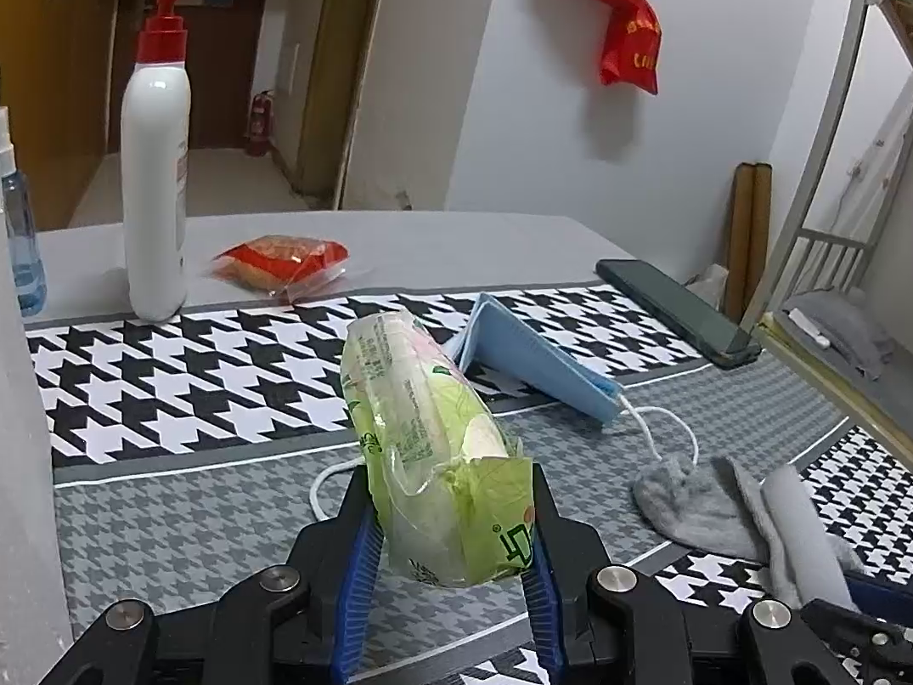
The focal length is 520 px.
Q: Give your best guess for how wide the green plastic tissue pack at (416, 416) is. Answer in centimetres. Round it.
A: 3 cm
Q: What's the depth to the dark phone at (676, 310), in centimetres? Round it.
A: 42 cm
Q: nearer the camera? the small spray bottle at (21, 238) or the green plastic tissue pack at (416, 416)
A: The green plastic tissue pack
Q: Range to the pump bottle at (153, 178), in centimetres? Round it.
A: 23 cm
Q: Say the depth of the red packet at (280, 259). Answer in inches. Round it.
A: 13 in
